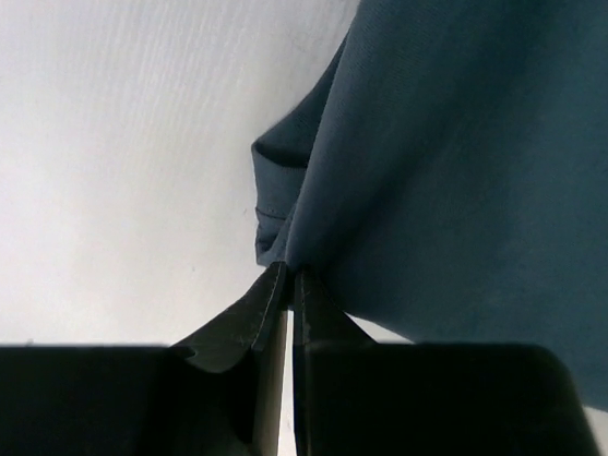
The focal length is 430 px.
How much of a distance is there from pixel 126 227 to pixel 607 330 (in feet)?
0.694

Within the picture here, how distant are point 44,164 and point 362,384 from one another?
212 mm

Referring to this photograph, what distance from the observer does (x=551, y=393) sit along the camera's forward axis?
0.107 ft

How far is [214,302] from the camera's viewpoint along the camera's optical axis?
216 mm

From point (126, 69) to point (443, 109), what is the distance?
12.3 centimetres

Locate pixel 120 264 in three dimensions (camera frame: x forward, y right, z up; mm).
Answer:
(217, -93, -19)

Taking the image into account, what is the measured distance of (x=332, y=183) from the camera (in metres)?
0.137

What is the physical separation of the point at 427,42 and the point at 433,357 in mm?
110

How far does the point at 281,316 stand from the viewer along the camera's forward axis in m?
0.096

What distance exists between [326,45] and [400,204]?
0.202 feet

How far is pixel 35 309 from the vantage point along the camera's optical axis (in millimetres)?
248

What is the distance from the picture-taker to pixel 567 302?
0.531 feet

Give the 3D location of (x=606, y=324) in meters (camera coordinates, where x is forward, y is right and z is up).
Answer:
(0.162, 0.117, -0.037)

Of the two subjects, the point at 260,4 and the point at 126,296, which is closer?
the point at 260,4

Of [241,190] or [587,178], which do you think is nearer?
[587,178]

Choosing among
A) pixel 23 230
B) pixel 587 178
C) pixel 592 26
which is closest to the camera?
pixel 592 26

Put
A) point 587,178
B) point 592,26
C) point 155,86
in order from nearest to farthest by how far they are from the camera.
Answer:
point 592,26
point 587,178
point 155,86

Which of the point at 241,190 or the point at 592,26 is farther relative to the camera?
the point at 241,190

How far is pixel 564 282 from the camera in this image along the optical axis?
158 mm

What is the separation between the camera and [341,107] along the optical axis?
0.127 meters

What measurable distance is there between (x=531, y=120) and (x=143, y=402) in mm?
144

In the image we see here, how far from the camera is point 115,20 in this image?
0.526ft

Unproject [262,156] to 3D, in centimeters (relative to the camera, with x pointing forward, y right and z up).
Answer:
(16.8, -1.6, 2.8)
